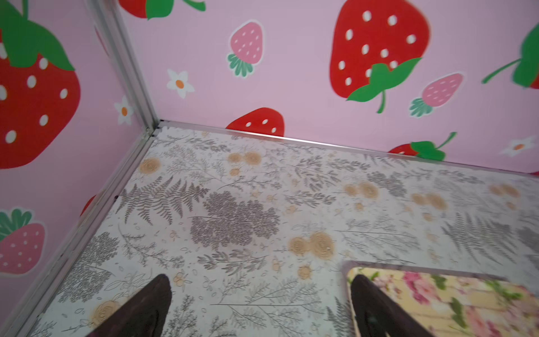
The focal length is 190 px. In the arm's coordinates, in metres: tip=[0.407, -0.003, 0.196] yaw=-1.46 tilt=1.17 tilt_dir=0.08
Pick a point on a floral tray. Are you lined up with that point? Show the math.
Floral tray: pixel (457, 305)
Spot straight below the gripper: (250, 320)
Offset right in the image ≈ 0.302 m
Offset up in the image ≈ 0.019 m
Image right, in the arm's axes = (cos(yaw), sin(yaw)) = (cos(-1.46), sin(-1.46)) = (0.111, -0.994)
Image up, in the arm's axes = (-sin(yaw), cos(yaw)) = (0.994, 0.111)
Move = offset right × image right + offset up × image up = 0.302 × (0.111, -0.994) + 0.019 × (0.994, 0.111) = (0.052, -0.298) m
Target = tip + move = (0.407, -0.003) + (0.052, -0.298) = (0.459, -0.301) m
Length of the move = √(0.052² + (-0.298)²) = 0.303 m
Lined up (within 0.02 m)? 0.303 ≥ 0.02, so no
